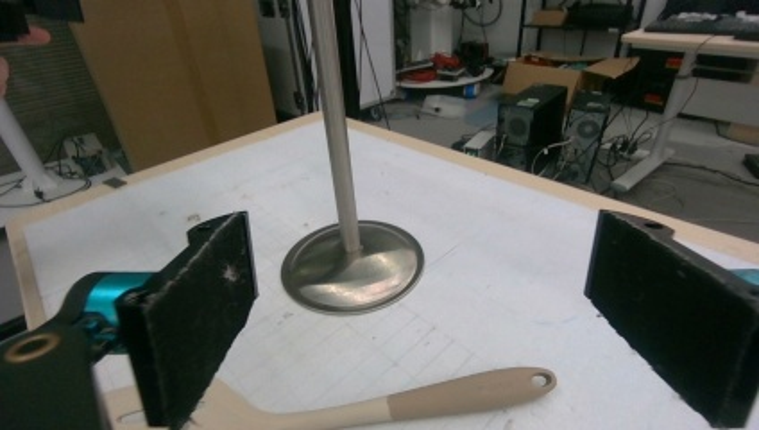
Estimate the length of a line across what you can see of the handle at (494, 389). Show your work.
Actual span: about 11.7 cm
Edges: (391, 410), (554, 377)
Span in the image = sqrt((554 - 391)^2 + (410 - 377)^2) = 166 px
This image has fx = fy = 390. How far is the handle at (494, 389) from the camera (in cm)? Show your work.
Distance = focal length * actual span / span in the image = 390 * 11.7 / 166 = 27.5 cm
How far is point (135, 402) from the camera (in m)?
0.288
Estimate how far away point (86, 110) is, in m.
2.286
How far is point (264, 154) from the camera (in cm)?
66.8
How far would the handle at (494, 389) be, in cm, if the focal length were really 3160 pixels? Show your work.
Distance = focal length * actual span / span in the image = 3160 * 11.7 / 166 = 222.7 cm
